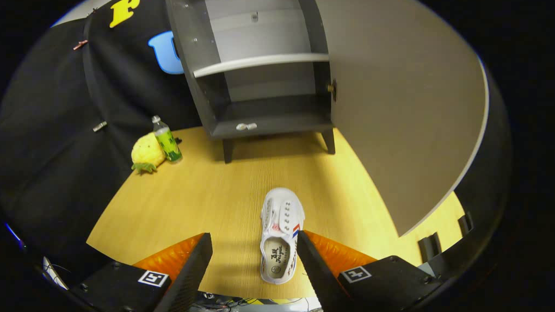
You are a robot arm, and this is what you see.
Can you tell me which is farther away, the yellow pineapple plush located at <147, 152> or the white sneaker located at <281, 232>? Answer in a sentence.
The yellow pineapple plush is more distant.

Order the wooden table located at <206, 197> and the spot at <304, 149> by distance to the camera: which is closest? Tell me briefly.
The wooden table located at <206, 197>.

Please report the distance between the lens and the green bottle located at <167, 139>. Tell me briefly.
Looks like 517 millimetres.

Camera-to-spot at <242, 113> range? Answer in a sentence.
I'd say 568 millimetres.

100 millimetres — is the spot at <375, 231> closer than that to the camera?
No.

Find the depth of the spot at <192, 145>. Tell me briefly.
Roughly 652 millimetres.

